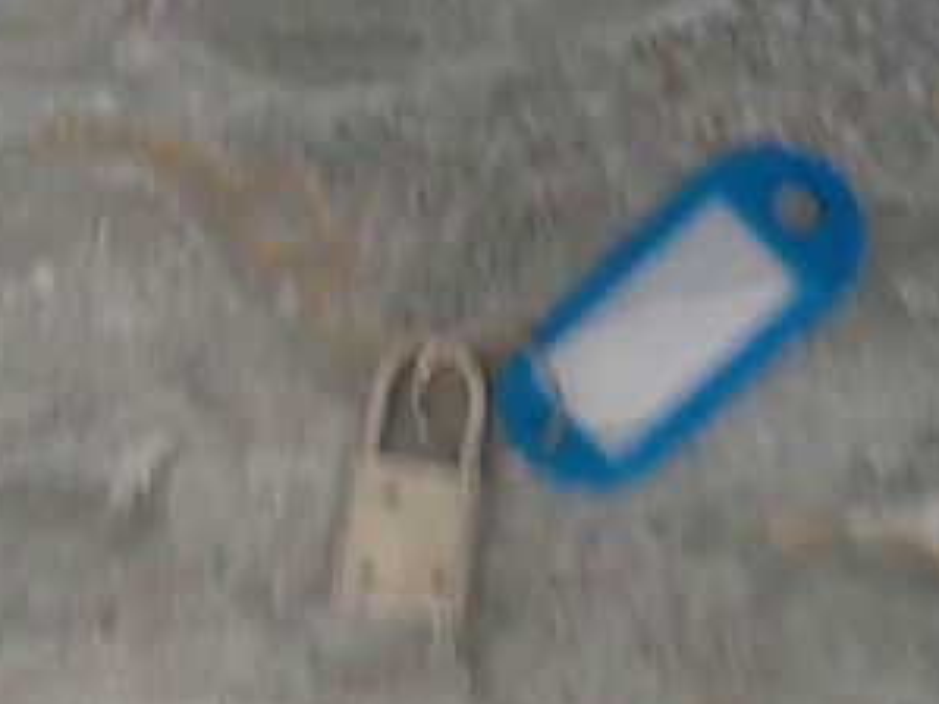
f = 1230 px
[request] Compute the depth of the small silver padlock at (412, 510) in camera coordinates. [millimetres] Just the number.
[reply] 151
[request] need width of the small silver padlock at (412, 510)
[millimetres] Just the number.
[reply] 16
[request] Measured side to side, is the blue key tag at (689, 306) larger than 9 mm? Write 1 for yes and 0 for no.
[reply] 1
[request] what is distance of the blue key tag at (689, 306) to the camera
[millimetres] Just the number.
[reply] 144
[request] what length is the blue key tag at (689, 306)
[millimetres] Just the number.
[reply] 49
